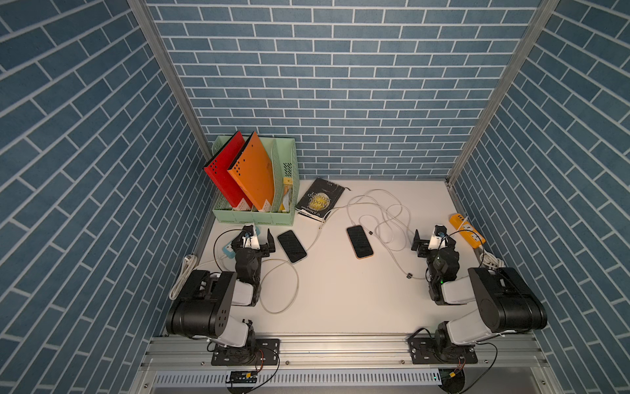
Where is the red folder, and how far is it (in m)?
(216, 169), 0.876 m
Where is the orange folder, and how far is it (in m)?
(255, 162), 0.984 m
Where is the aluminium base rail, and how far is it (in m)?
(496, 352), 0.680 m
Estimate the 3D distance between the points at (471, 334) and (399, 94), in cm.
81.0
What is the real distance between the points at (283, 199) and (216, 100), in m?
0.48
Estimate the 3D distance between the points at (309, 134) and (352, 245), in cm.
51.6
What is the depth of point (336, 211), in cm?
111.3
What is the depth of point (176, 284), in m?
0.89
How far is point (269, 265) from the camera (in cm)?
92.9
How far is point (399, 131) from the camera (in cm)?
105.4
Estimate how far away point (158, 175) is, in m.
0.80
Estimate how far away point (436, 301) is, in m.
0.71
